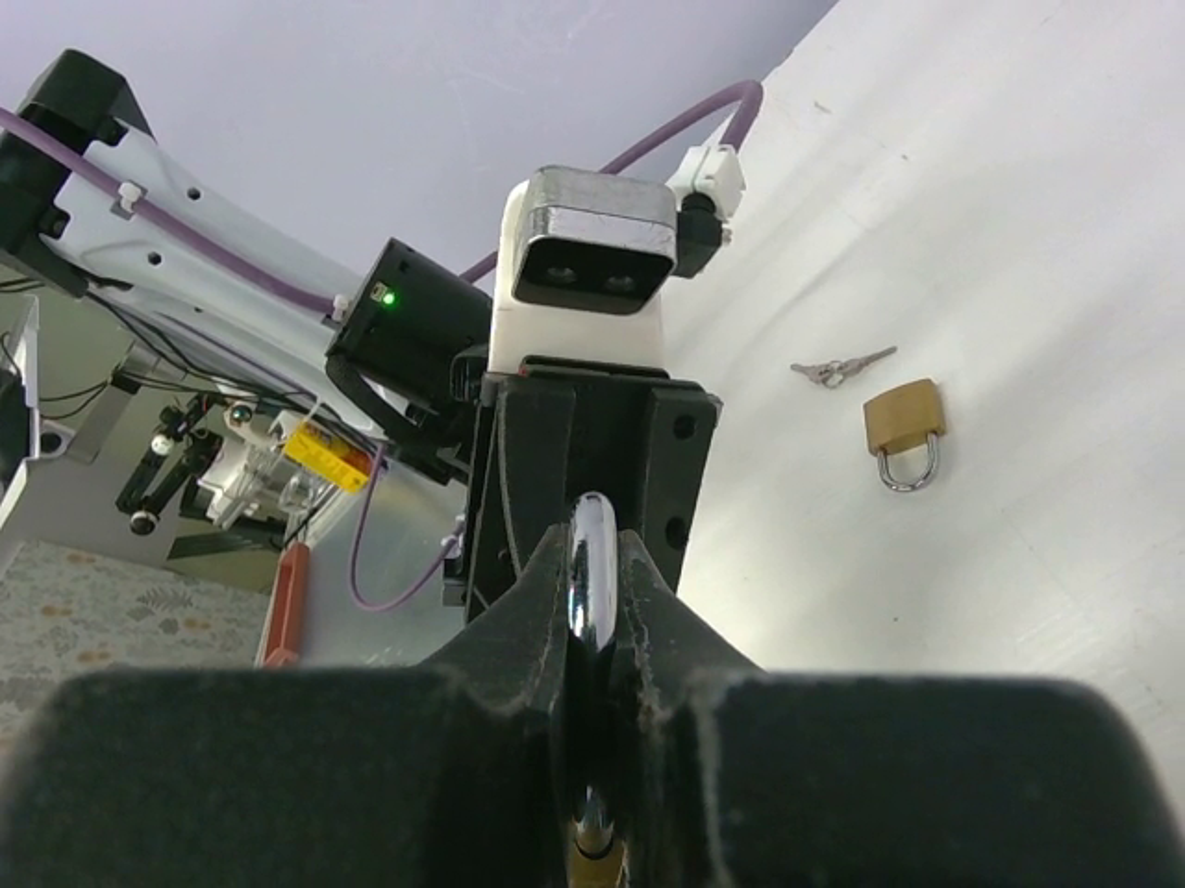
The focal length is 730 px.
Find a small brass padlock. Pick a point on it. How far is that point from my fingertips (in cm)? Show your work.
Where the fingertips would meet: pixel (595, 543), depth ≈ 14.9 cm
Small brass padlock: pixel (902, 417), depth ≈ 36.6 cm
Ahead = object depth − fingertip depth = 36.6 − 14.9 = 21.7 cm
Right of the fingertips ≈ 15.4 cm
Down from the fingertips ≈ -3.6 cm
Total distance = √(ahead² + right² + down²) = √(21.7² + 15.4² + (-3.6)²) = 26.9 cm
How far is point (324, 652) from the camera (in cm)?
79.4
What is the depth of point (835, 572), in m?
0.366
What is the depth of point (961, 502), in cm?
33.3
